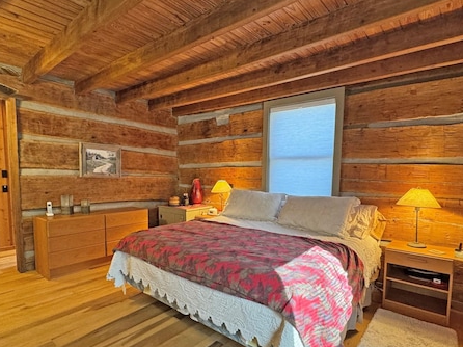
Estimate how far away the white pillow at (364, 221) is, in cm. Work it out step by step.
Edges: (362, 204), (362, 239)
Real span ≈ 34.5 cm
Span in the image = 239 - 204 = 35 px
Focal length ≈ 270 px
Depth = focal length · real span / span in the image = 270 · 34.5 / 35 = 266.1 cm
